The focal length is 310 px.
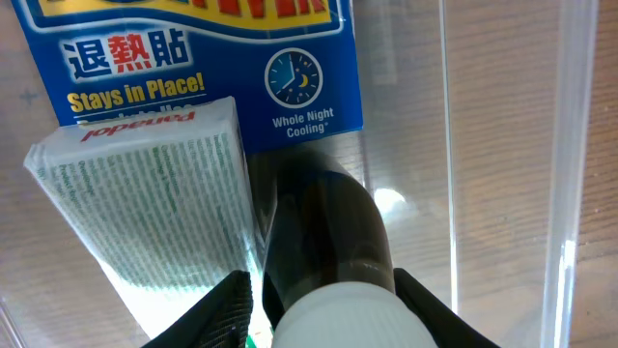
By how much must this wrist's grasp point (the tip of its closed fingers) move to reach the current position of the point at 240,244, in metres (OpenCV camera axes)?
(-0.020, -0.012, 0.000)

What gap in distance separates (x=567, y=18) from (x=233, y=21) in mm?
174

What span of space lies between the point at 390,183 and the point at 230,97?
0.316 ft

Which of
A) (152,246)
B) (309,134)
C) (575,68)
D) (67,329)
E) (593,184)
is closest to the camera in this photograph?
(152,246)

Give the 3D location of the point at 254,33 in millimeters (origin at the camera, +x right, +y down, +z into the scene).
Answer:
(-19, -47, 103)

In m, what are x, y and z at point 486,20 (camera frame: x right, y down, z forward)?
(0.087, -0.076, 0.155)

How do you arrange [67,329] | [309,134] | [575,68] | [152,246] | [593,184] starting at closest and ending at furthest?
1. [152,246]
2. [309,134]
3. [67,329]
4. [575,68]
5. [593,184]

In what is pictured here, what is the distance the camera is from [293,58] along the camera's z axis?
10.8 cm

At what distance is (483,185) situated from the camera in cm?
17.8

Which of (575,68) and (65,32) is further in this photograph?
(575,68)

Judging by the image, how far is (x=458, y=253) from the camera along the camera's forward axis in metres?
0.186

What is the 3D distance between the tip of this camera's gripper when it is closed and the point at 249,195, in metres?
0.032

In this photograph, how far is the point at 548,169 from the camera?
0.184m

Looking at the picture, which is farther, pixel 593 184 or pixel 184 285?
pixel 593 184

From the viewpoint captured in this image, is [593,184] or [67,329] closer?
[67,329]

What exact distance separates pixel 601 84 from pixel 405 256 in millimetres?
149

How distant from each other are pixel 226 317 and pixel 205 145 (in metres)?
0.042

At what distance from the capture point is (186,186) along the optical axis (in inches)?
3.32

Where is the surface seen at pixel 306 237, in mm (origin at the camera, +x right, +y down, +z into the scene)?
(-1, 16, 81)

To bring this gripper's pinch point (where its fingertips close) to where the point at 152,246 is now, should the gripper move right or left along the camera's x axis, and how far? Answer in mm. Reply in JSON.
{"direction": "left", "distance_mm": 45}

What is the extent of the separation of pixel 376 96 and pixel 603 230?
0.611 feet

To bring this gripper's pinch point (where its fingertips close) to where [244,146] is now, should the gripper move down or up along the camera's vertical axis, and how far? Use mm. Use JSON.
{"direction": "up", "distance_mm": 44}

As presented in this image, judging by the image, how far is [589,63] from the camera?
0.172m

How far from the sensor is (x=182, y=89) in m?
0.102

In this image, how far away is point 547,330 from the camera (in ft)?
0.717

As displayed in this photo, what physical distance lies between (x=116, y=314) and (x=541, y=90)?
0.251 metres

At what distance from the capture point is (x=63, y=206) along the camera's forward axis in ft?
0.258
